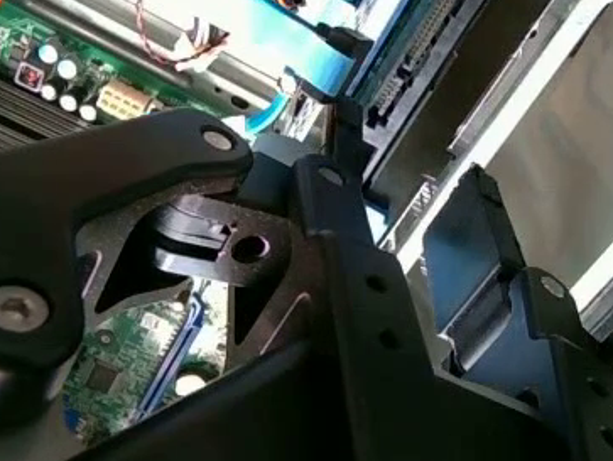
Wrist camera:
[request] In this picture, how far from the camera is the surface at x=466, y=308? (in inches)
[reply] 5.1 inches
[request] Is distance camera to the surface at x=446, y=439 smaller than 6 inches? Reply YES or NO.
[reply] YES
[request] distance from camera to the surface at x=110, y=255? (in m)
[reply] 0.093 metres
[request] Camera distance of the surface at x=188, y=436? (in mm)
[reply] 69 millimetres
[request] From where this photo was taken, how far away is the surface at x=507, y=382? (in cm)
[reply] 10.6 centimetres
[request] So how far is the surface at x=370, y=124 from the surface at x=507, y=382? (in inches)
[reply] 3.1 inches
